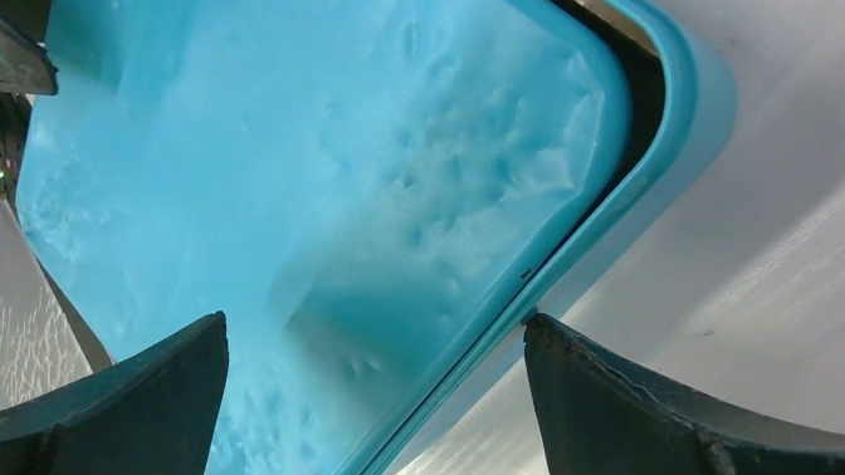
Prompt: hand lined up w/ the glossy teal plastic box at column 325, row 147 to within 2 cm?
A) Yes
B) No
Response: B)

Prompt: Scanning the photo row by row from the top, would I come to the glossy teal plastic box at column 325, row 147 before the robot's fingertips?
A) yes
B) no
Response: A)

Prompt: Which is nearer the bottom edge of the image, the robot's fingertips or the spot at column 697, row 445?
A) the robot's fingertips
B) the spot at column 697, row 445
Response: B)

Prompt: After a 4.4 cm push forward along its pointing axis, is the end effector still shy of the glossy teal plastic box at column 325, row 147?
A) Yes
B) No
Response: B)

